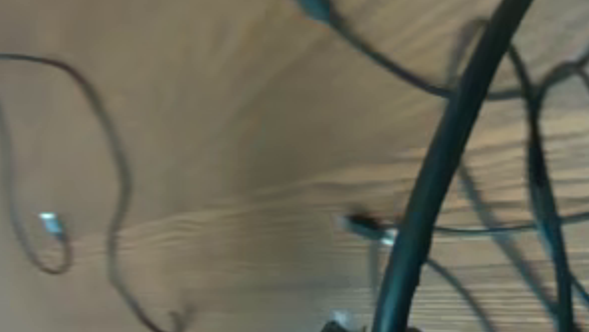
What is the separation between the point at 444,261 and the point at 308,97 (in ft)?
0.434

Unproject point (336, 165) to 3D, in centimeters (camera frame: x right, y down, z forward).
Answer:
(2.8, -0.1, 41.7)

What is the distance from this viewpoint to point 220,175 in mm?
528

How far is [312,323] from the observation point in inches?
19.86

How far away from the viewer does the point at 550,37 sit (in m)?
0.274

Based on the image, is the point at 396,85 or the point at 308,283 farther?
the point at 308,283

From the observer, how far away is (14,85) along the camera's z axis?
0.794 meters

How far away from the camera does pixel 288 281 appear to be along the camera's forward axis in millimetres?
507

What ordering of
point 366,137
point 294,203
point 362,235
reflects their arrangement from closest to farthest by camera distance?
1. point 366,137
2. point 362,235
3. point 294,203

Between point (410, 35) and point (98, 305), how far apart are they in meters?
0.640

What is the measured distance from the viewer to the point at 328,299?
0.477 m

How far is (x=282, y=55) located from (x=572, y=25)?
0.199 meters

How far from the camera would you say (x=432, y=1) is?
0.315 meters

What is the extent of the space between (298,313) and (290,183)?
0.115 meters

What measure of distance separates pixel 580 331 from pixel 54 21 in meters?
0.550

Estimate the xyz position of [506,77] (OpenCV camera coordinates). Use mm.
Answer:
(102, -42, 299)

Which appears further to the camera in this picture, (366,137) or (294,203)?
(294,203)

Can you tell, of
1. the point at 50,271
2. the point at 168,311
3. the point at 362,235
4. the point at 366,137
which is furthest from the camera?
the point at 50,271

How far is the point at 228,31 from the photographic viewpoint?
451 mm

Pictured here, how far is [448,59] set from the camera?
321 millimetres

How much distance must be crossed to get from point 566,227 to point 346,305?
7.73 inches

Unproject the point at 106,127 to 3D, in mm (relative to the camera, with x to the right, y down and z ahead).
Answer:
(-176, -38, 650)

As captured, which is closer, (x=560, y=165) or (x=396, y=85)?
(x=560, y=165)
